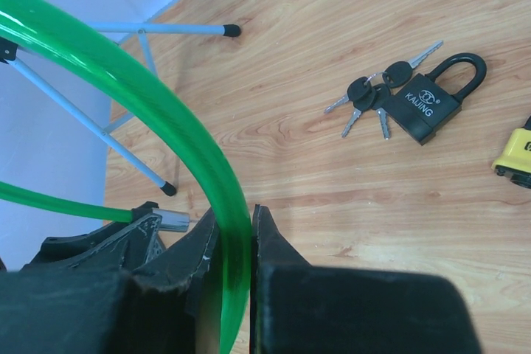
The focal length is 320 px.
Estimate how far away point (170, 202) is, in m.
0.58
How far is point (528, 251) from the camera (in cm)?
25.6
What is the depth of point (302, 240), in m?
0.39
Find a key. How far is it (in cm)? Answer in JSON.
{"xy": [399, 71], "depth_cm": 33.5}
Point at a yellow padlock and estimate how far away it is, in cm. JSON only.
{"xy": [529, 162], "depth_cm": 24.1}
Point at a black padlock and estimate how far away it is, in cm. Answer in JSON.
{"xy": [423, 106], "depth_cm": 29.7}
